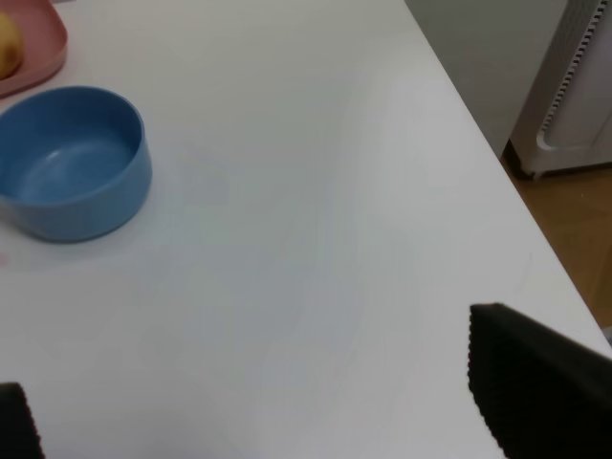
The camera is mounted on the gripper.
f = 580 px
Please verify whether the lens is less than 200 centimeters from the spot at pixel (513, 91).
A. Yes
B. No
A
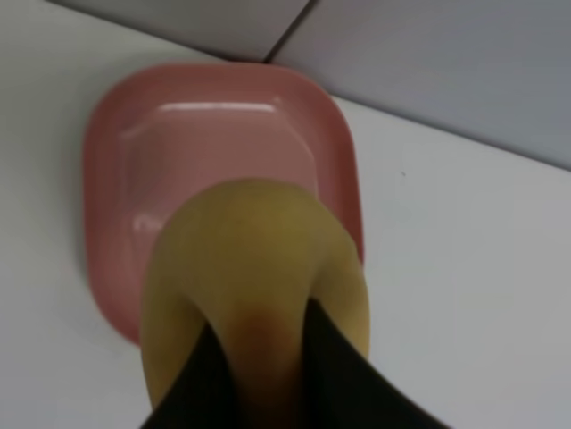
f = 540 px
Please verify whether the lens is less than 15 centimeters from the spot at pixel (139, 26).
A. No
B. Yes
A
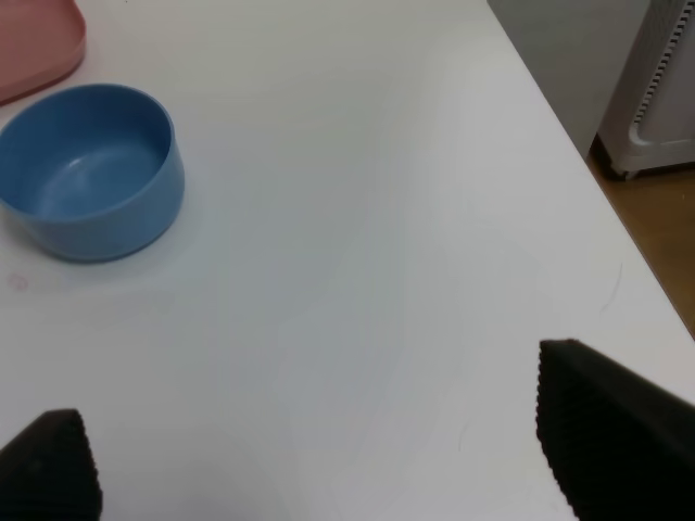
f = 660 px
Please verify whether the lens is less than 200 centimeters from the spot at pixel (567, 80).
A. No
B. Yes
B
